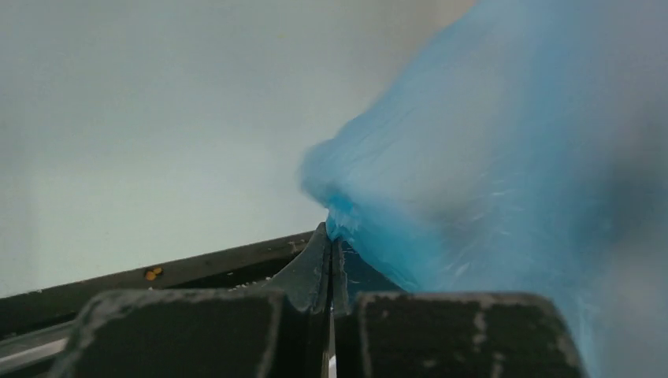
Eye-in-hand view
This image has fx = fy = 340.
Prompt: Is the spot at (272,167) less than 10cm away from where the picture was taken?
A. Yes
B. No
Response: B

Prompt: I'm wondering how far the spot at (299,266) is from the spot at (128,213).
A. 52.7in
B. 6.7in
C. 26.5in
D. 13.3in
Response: B

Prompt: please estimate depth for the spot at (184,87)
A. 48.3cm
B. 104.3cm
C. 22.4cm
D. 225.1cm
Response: C

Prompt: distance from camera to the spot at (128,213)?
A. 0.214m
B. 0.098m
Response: A

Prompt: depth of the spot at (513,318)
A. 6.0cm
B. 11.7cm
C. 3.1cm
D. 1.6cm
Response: C

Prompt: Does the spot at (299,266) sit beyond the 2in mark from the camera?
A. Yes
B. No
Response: A

